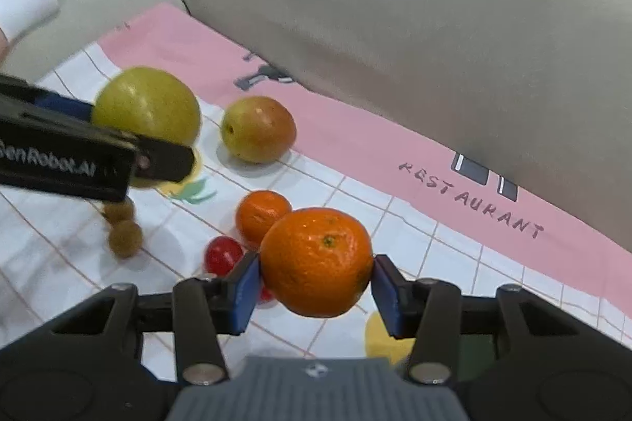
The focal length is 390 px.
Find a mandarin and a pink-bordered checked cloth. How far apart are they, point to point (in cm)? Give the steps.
Mandarin: at (316, 262), depth ~ 12.8 cm
Pink-bordered checked cloth: at (427, 184), depth ~ 37.9 cm
Offset in the image plane ~ 11.1 cm
Depth offset = 37.9 - 12.8 = 25.1 cm
Distance = sqrt(offset in the image plane**2 + depth offset**2) = sqrt(11.1**2 + 25.1**2) = 27.4 cm
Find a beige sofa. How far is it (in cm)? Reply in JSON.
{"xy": [427, 19], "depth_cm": 40.9}
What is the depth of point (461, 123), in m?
0.428
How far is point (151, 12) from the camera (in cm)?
49.7
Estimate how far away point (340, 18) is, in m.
0.449
